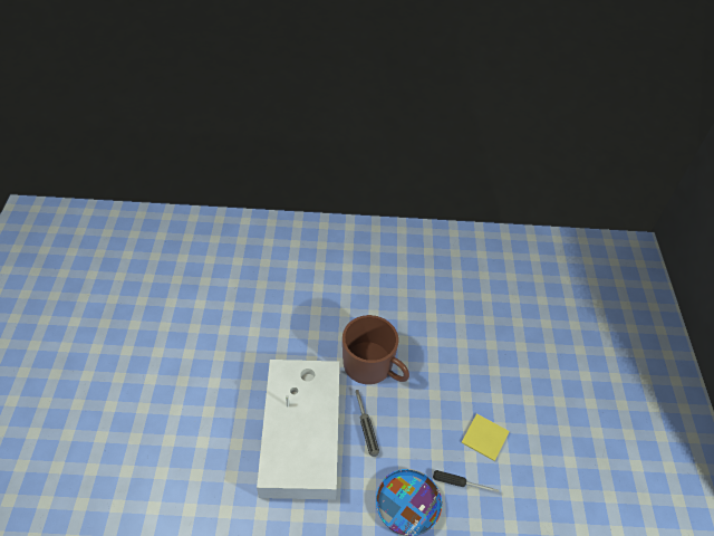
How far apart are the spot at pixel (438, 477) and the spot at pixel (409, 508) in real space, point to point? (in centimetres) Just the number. 7
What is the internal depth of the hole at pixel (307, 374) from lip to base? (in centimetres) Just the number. 2
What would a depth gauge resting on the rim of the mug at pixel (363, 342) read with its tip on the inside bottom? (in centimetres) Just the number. 7
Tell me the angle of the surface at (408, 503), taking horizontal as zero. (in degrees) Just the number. 0
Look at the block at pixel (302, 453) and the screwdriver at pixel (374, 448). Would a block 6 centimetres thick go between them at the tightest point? No.
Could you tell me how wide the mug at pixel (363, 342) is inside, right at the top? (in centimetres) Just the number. 9
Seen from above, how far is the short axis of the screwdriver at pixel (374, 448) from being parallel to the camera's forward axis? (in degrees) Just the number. 76
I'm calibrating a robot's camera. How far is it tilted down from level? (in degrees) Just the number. 51
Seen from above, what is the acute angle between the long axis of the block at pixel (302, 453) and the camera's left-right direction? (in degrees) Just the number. 90
